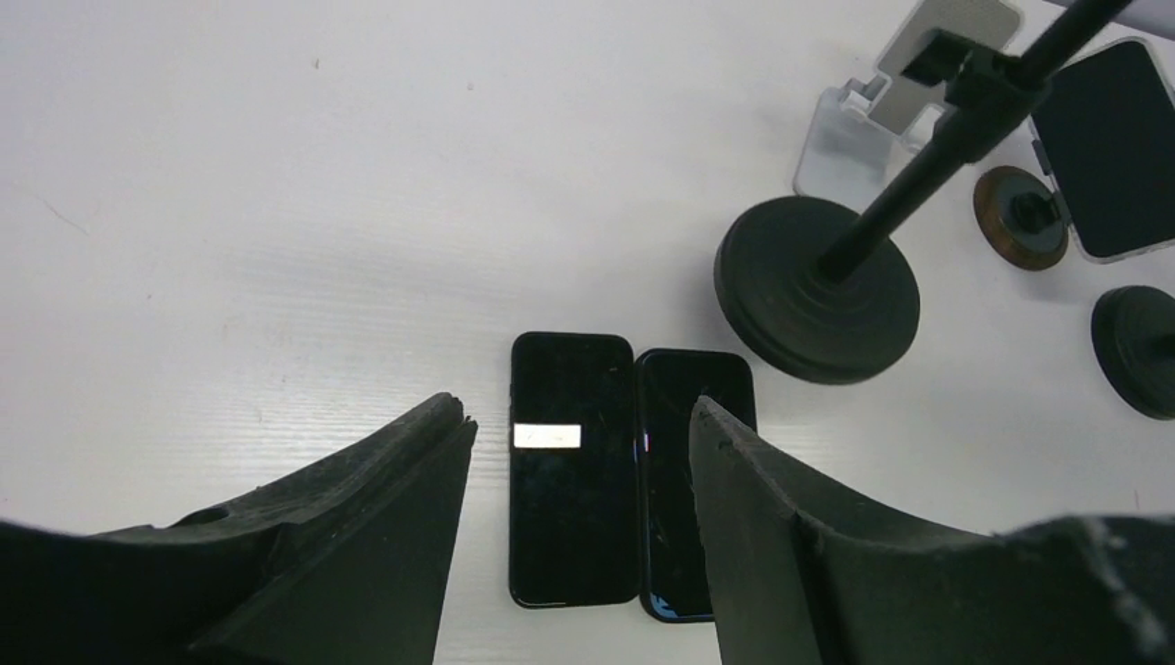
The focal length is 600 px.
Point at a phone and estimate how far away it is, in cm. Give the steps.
Position in the image: (572, 449)
Edges: (573, 334), (573, 604)
Size in pixels = 604 - 334 = 270 px
True size ≈ 14.5 cm
Depth = focal length × true size / size in pixels = 600 × 14.5 / 270 = 32.2 cm
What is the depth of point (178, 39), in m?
0.339
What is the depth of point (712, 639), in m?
0.330
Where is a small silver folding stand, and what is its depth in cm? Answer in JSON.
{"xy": [866, 117], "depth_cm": 41.2}
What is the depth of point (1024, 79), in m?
0.212
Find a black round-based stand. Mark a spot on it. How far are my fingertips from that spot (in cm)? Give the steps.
Where the fingertips would meet: at (576, 405), depth ≈ 14.9 cm
Black round-based stand: at (1132, 326), depth ≈ 48.0 cm
Ahead = object depth - fingertip depth = 48.0 - 14.9 = 33.1 cm
Right of the fingertips ≈ 43.9 cm
Down from the fingertips ≈ -2.7 cm
Distance = √(ahead² + right² + down²) = √(33.1² + 43.9² + (-2.7)²) = 55.0 cm
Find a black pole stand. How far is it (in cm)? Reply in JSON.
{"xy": [814, 276], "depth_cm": 32.4}
